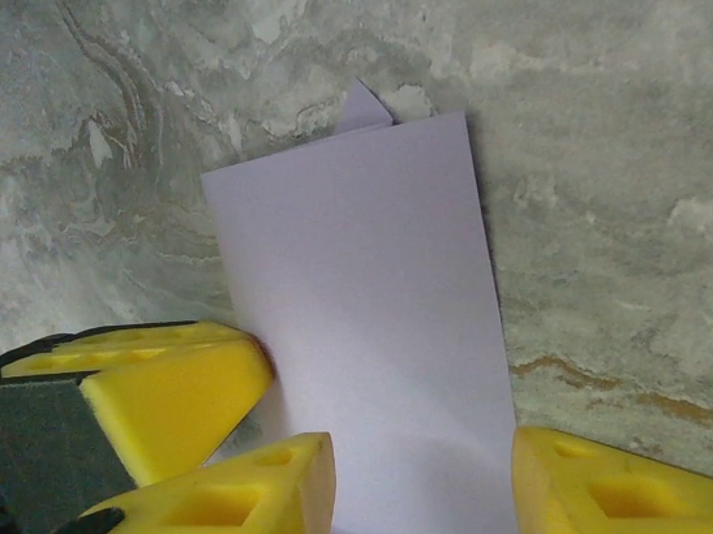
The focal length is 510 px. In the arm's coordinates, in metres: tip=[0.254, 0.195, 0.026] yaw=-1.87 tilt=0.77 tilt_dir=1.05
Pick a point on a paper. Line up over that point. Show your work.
Paper: at (352, 237)
Where the gripper would land: (464, 425)
Offset right in the image ≈ -0.030 m
Offset up in the image ≈ 0.035 m
Image right, in the arm's axes = (cos(yaw), sin(yaw)) = (cos(-1.87), sin(-1.87)) = (-0.295, -0.956)
Image up, in the arm's axes = (-sin(yaw), cos(yaw)) = (0.956, -0.295)
Move = offset right * image right + offset up * image up = -0.030 * (-0.295, -0.956) + 0.035 * (0.956, -0.295) = (0.042, 0.018) m
Target = tip + move = (0.254, 0.195) + (0.042, 0.018) = (0.296, 0.213) m
Length of the move = sqrt(0.042^2 + 0.018^2) = 0.046 m
Lined up to begin with (within 0.02 m)? 0.046 >= 0.02, so no
